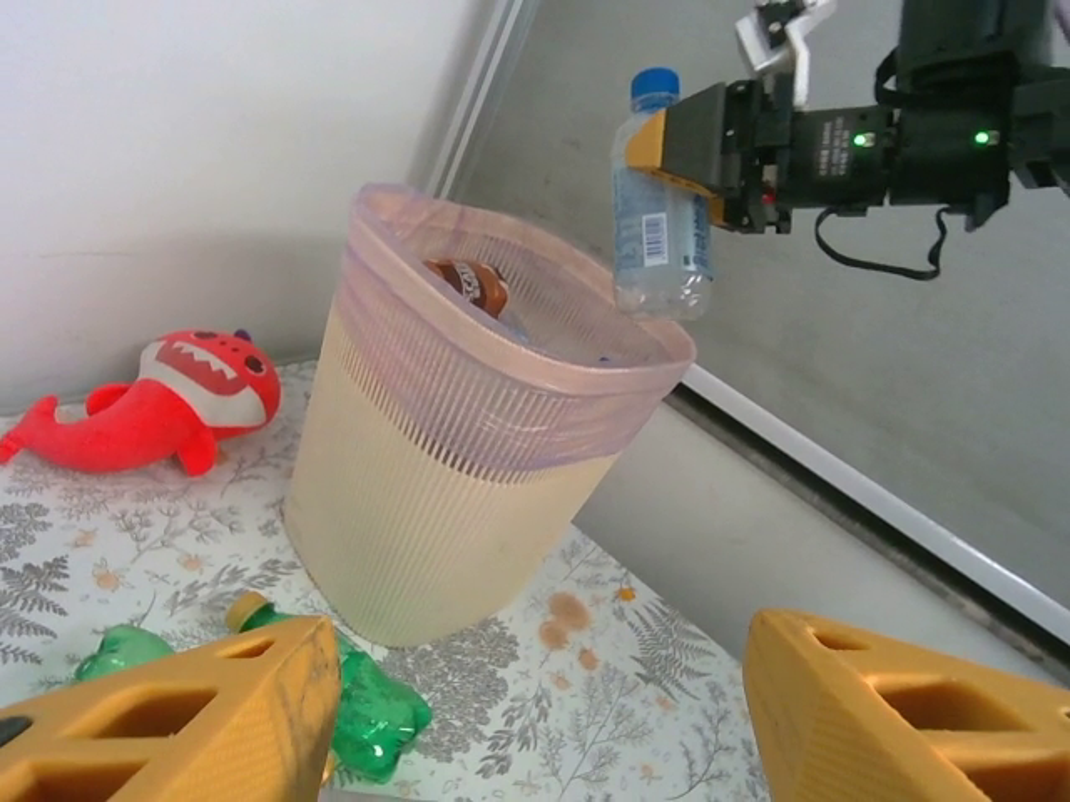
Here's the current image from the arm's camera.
[request] Determine the 3D coordinates of the held bottle in the camera frame, defined as x right, y down, z forward, and express them in meters.
[reply] (0.081, -0.116, 0.401)
